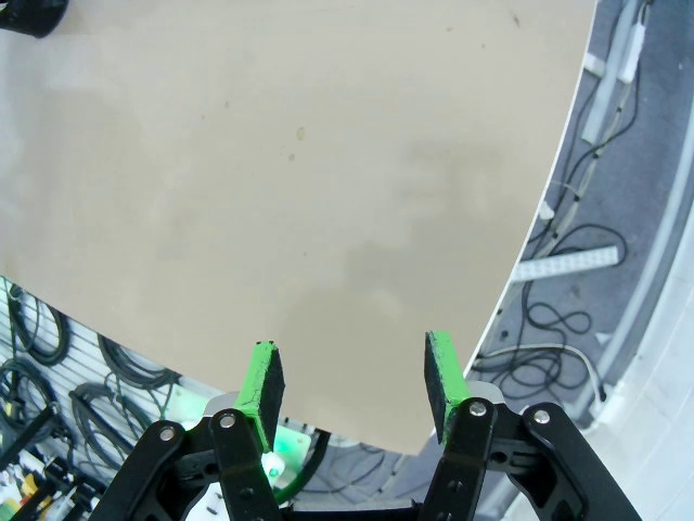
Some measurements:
Q1. Checking: how far is the point at (478,435) from my camera right now?
Options: 3.2 cm | 8.6 cm | 5.2 cm | 2.0 cm
A1. 8.6 cm

Q2. Looking at this photo, what's the depth of the point at (69,301)?
Options: 40.9 cm | 19.6 cm
A2. 40.9 cm

Q3. Verify: the point at (640,389) has smaller depth from the camera than the point at (583,456).
Options: No | Yes
A3. No

Q4. How far is the point at (297,376) from where the picture was taken?
Options: 20.7 cm | 75.3 cm | 39.5 cm
A4. 39.5 cm

Q5. What's the range from the camera to the point at (591,294)?
Options: 123.4 cm | 182.6 cm
A5. 123.4 cm

Q6. Compute the depth of the point at (439,70) in camera coordinates.
Options: 57.6 cm | 8.8 cm | 16.4 cm | 30.8 cm
A6. 30.8 cm

